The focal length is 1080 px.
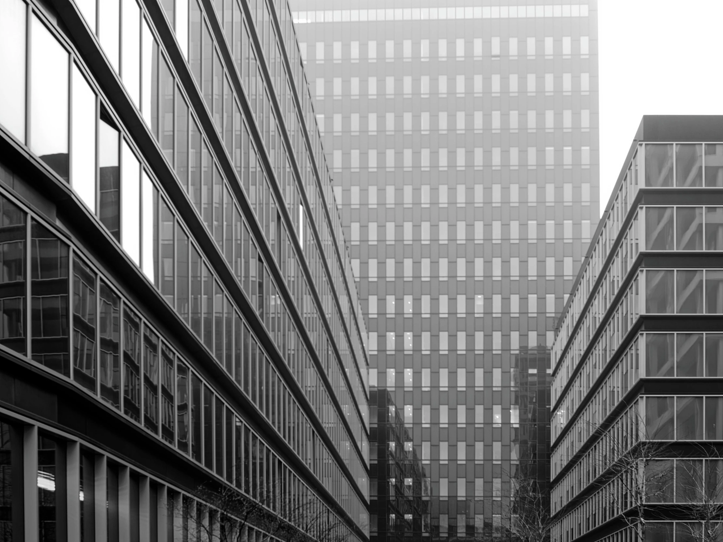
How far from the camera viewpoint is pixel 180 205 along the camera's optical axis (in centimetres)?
3347

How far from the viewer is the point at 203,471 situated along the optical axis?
119 feet

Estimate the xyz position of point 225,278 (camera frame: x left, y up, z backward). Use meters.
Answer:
(5.16, -0.30, -40.81)

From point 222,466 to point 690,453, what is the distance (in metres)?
28.8

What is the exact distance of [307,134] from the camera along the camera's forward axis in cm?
6931

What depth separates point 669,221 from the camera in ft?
195

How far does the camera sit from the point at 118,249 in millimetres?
25422

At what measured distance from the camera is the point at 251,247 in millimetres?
45875

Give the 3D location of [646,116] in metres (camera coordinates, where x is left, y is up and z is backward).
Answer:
(-15.67, 8.52, -59.25)

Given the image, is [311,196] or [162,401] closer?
[162,401]

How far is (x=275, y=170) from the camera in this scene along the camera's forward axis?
5375 centimetres

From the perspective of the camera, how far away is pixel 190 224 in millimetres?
35062

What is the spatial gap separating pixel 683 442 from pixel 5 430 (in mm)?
45717

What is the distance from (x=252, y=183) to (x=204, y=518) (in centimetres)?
1548

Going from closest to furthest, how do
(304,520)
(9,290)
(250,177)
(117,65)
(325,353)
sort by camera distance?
(9,290) < (117,65) < (250,177) < (304,520) < (325,353)

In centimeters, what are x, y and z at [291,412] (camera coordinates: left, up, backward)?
(382, -769, -5869)

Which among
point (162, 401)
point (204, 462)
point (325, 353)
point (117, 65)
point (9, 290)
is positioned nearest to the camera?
point (9, 290)

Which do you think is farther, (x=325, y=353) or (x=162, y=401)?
(x=325, y=353)

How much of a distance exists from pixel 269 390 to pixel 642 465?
799 inches

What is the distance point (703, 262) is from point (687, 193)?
387 cm

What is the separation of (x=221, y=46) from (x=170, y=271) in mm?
11773

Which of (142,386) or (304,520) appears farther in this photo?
(304,520)

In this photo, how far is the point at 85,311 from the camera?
75.1ft
